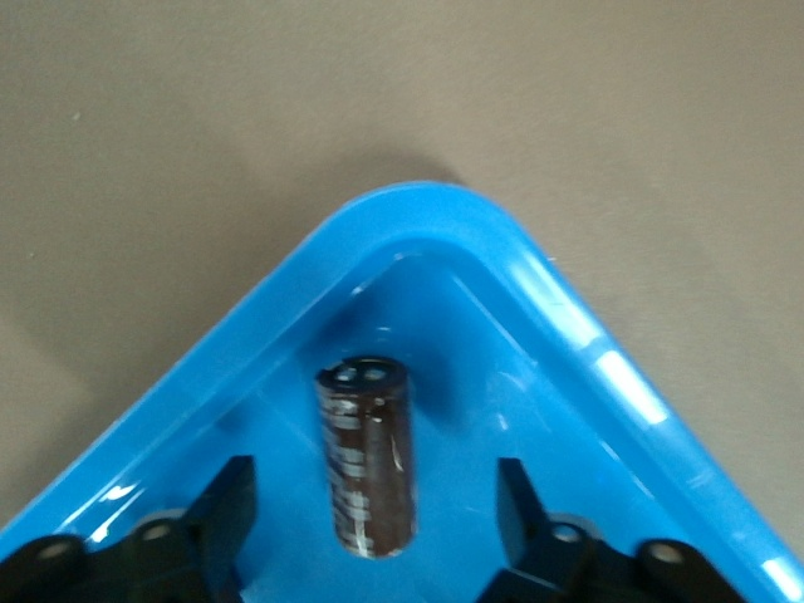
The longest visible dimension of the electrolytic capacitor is 67 millimetres.
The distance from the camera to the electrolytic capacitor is 154 millimetres.
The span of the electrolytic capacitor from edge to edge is 28 millimetres.
